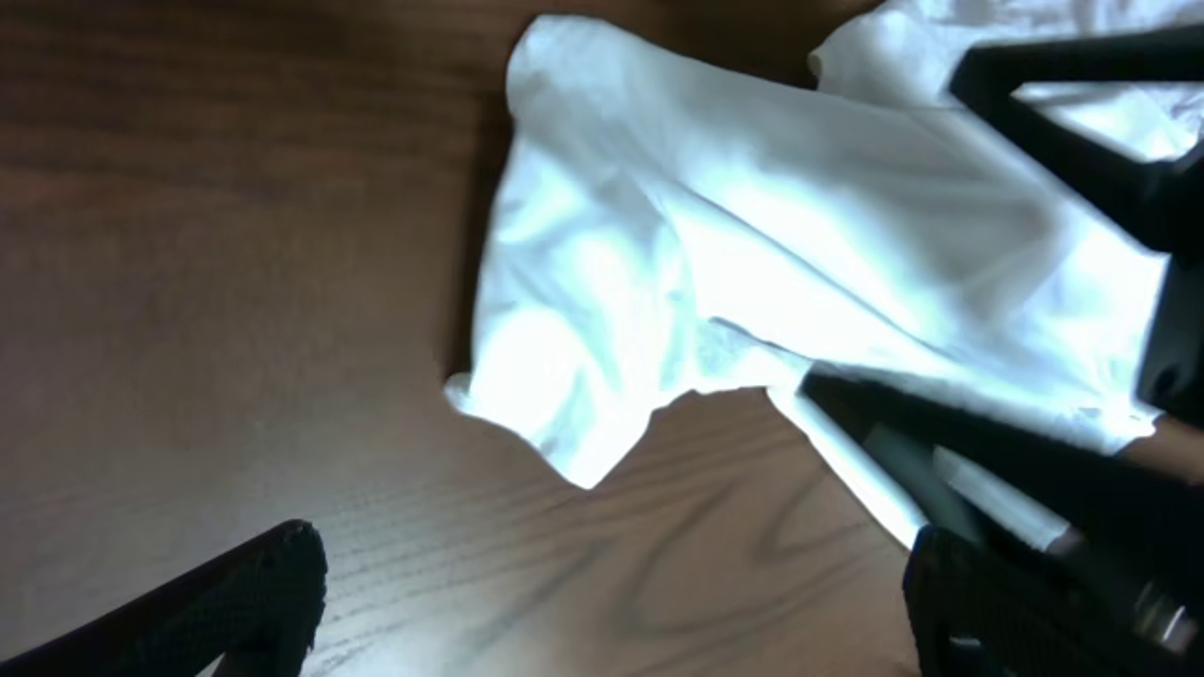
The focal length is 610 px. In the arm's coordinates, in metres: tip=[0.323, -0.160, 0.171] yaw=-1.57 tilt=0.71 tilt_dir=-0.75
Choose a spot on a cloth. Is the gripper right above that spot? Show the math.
Cloth: pixel (755, 226)
Spot straight below the gripper: (381, 436)
Offset right in the image ~ 0.184 m
Offset up in the image ~ 0.105 m
Image right, in the arm's axes = (cos(yaw), sin(yaw)) = (cos(-1.57), sin(-1.57)) = (0.001, -1.000)
Image up, in the arm's axes = (-sin(yaw), cos(yaw)) = (1.000, 0.001)
Move = offset right * image right + offset up * image up = 0.184 * (0.001, -1.000) + 0.105 * (1.000, 0.001) = (0.105, -0.184) m
New position = tip + move = (0.323, -0.160) + (0.105, -0.184) = (0.428, -0.344) m
Length of the move = sqrt(0.105**2 + (-0.184)**2) = 0.212 m
Lined up (within 0.02 m)? 0.212 >= 0.02, so no
